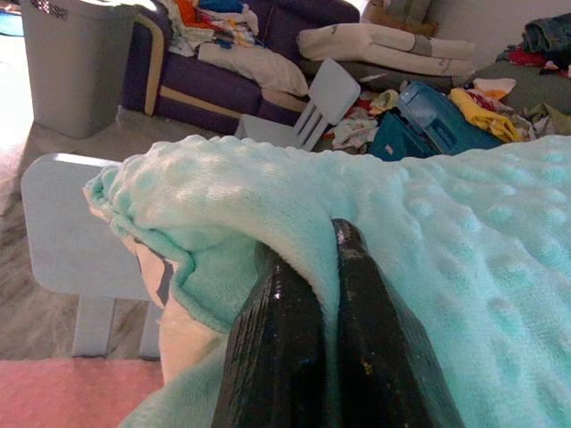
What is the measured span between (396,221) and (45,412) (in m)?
0.563

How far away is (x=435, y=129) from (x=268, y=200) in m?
1.108

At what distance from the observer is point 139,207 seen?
0.407 ft

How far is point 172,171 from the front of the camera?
122 millimetres

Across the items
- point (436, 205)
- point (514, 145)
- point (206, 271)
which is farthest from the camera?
point (514, 145)

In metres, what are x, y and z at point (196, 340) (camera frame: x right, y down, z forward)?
(-0.027, 0.037, 0.105)

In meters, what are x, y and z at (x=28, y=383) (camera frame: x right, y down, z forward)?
(-0.358, 0.234, 0.491)

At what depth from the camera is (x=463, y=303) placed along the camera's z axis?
0.094 meters

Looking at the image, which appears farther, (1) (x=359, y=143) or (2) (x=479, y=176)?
(1) (x=359, y=143)

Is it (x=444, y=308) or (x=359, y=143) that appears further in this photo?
(x=359, y=143)

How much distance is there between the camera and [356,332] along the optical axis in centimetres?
6.1

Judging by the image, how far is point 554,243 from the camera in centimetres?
11.9

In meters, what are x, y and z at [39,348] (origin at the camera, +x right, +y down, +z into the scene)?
(-0.614, 0.331, 0.876)

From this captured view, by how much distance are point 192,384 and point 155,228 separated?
5.2 centimetres

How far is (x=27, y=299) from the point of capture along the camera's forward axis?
3.135ft

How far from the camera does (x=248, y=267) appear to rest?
100 millimetres

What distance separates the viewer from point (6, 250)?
3.400ft

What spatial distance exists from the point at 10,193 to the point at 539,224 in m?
1.473

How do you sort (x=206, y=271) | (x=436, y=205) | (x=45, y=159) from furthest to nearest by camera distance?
(x=45, y=159) > (x=436, y=205) > (x=206, y=271)

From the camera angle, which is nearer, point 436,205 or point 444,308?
point 444,308

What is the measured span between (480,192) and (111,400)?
0.556 meters

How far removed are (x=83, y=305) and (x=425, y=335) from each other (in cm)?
57.0

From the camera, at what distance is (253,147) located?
0.142 metres
